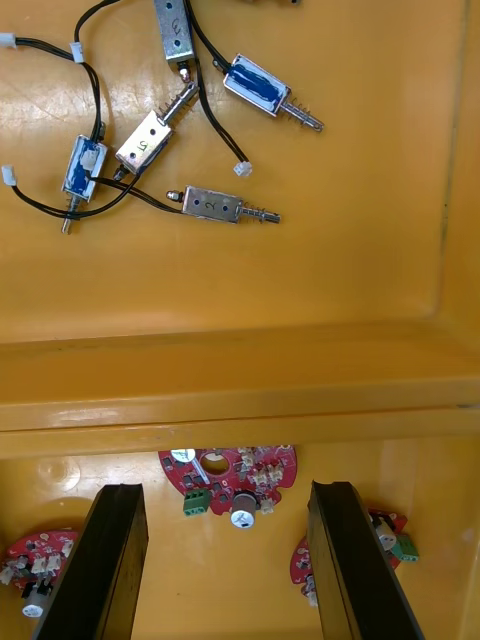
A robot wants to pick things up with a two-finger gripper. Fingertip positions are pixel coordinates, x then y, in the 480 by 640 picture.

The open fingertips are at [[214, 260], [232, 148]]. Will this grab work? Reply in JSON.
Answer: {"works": false, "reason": "blocked"}

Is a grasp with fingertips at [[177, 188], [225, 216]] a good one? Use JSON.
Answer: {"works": false, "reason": "finger_hits_object"}

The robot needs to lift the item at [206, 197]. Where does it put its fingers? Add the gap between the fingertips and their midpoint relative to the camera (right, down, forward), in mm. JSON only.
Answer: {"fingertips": [[184, 162], [233, 249]], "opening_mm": 53, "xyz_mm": [-11, -56, 214]}

